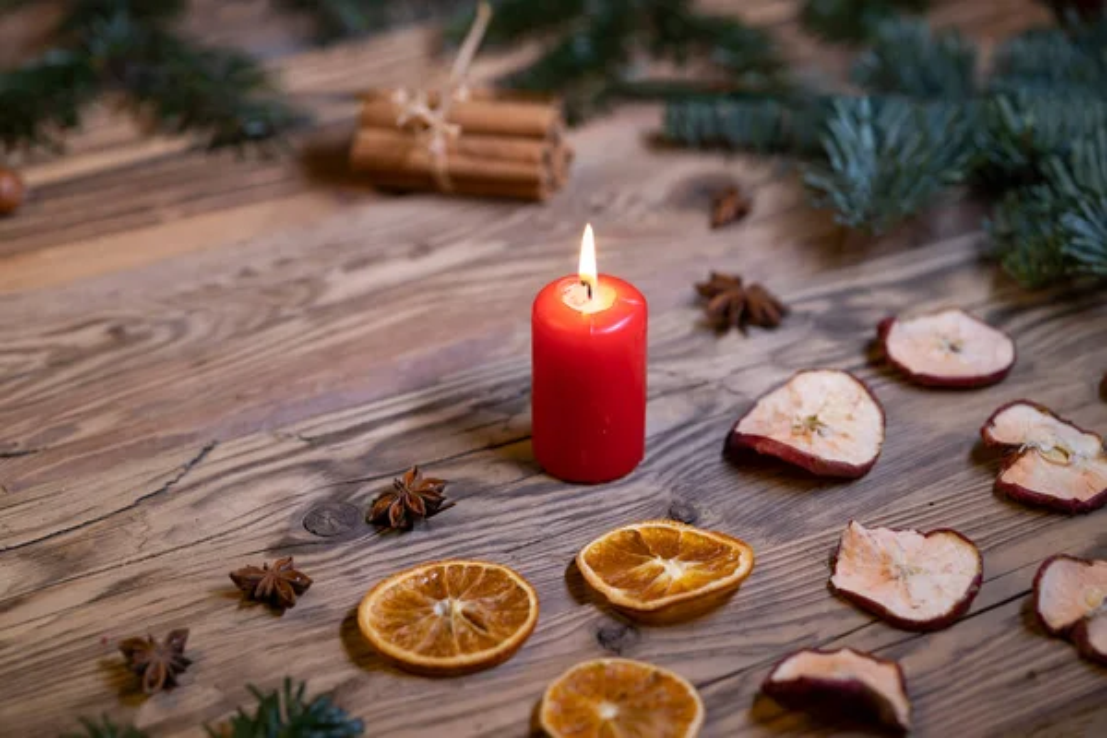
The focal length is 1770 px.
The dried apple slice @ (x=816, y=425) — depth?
I'd say 61.2 cm.

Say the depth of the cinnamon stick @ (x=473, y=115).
74.7 cm from the camera.

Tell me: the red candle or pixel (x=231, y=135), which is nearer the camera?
I'd say the red candle.

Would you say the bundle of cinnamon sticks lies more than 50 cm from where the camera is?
yes

